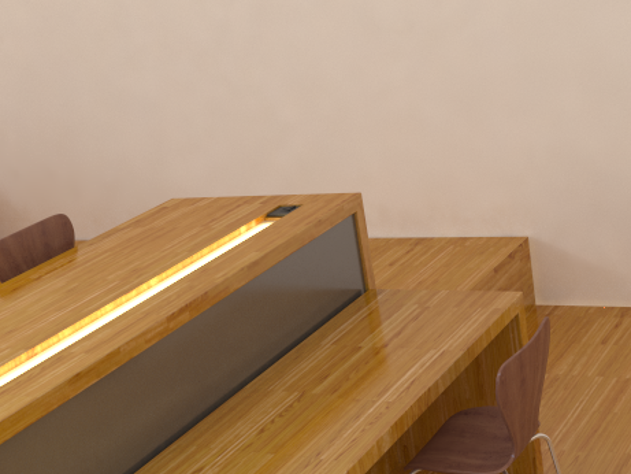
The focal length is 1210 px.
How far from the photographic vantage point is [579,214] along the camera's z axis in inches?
201

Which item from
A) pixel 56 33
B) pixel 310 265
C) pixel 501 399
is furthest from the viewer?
pixel 56 33

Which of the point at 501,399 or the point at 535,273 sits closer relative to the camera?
the point at 501,399

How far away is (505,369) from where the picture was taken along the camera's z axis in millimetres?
2961

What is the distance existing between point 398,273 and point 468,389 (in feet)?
4.08

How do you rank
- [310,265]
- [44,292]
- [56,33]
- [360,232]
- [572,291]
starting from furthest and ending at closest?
[56,33] → [572,291] → [360,232] → [310,265] → [44,292]

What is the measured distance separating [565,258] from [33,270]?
97.0 inches

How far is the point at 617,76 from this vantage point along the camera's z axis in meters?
4.86

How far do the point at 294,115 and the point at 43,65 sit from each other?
149cm

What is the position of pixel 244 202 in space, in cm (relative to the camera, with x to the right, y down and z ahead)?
(-24, -12, 407)

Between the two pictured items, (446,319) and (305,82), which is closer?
(446,319)

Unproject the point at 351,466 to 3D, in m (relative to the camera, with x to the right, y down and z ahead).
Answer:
(0.08, 0.52, 2.75)

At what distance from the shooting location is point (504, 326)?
11.7 ft

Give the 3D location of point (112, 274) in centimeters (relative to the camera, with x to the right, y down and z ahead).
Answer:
(-58, 11, 347)

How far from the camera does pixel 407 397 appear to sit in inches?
121

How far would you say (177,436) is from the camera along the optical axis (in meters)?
3.08

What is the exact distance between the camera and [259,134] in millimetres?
5747

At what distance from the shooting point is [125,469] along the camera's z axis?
2.89 m

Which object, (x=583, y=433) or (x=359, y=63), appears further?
(x=359, y=63)

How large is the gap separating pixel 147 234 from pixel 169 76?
2189 mm

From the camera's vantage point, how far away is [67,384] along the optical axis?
270 centimetres

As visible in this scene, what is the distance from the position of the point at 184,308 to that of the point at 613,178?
249 centimetres

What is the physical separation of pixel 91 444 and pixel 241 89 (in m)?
3.16
